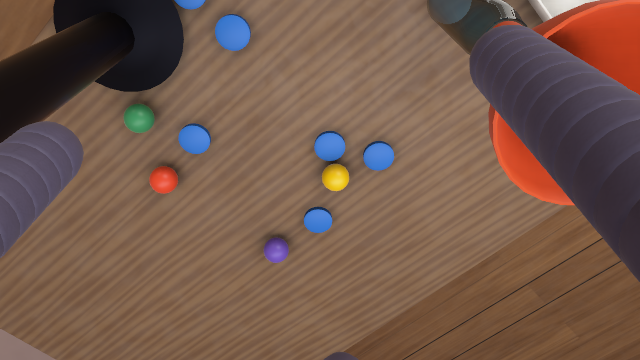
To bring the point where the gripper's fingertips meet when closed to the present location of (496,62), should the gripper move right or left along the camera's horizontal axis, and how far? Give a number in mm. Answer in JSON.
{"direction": "right", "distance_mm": 42}

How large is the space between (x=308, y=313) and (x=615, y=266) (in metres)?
1.430

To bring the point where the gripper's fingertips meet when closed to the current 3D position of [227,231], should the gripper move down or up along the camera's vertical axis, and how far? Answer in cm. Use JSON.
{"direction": "down", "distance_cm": 7.4}

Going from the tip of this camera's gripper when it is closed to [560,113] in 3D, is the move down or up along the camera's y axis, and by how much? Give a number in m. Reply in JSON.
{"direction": "up", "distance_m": 0.017}

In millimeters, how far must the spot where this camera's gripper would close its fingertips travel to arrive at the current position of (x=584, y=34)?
283

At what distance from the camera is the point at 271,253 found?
74.3 centimetres

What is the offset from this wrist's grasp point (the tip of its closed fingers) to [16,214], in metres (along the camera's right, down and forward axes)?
(-0.055, 0.000, -0.043)

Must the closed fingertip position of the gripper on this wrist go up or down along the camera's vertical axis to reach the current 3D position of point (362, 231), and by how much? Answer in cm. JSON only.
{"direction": "down", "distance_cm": 7.5}

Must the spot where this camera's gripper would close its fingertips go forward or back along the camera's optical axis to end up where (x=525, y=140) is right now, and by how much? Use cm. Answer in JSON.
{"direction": "back", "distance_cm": 5.7}

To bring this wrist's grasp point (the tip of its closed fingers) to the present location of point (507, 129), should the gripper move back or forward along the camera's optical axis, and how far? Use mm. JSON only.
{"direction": "forward", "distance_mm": 188}

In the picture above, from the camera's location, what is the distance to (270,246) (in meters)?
0.745

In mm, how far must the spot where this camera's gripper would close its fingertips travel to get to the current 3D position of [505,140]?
221

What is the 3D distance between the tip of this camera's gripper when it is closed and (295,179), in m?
0.579

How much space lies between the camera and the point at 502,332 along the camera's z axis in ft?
6.329

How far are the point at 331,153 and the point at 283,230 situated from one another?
16.0cm

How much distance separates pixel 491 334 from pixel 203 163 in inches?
64.20

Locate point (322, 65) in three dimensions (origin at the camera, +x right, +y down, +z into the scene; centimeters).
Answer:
(0.3, -15.0, 63.5)

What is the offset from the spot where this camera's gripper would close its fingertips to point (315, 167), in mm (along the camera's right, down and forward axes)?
(0, -26, 569)

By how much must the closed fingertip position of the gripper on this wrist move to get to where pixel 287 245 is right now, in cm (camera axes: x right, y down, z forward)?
(-4.5, 9.6, 61.9)

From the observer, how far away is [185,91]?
2.138ft
